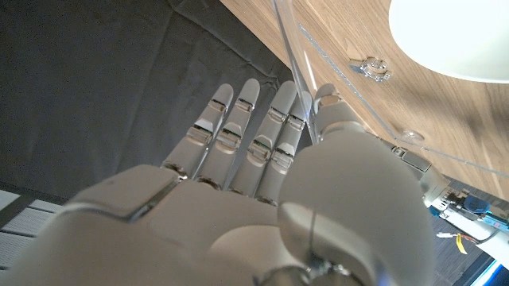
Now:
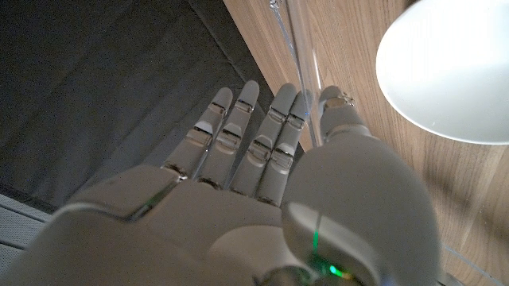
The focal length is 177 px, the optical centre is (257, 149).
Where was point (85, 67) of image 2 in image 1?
[142, 113]
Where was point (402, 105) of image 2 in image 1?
[435, 61]
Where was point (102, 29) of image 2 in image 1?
[145, 78]
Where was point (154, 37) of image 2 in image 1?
[182, 68]
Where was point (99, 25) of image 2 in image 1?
[142, 76]
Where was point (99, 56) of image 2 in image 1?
[148, 100]
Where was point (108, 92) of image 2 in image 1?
[162, 126]
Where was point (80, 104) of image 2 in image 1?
[146, 142]
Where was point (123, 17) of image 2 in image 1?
[156, 61]
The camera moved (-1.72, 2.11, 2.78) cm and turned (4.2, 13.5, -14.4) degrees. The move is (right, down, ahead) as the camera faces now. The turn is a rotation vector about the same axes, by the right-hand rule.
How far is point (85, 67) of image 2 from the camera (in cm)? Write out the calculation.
Match in image 1: (142, 113)
Lens distortion: small, but non-square pixels can throw off triangulation
Depth ≈ 49.5 cm
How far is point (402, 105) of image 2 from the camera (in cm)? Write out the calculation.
Match in image 1: (435, 61)
Lens distortion: small, but non-square pixels can throw off triangulation
Depth ≈ 21.9 cm
